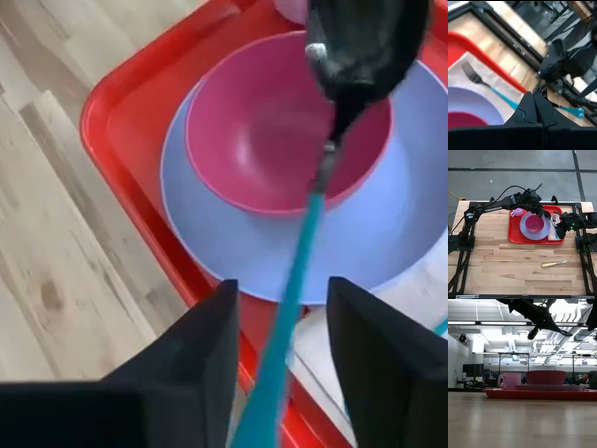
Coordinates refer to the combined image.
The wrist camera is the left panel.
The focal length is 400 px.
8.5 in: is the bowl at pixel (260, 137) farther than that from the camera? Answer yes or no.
yes
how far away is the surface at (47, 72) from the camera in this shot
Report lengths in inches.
approx. 19.9 in
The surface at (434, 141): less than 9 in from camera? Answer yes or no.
no
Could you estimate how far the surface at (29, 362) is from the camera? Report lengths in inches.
approx. 14.7 in
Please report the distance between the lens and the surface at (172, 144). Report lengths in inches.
approx. 14.8 in
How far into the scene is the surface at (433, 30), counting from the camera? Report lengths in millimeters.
approx. 382 mm
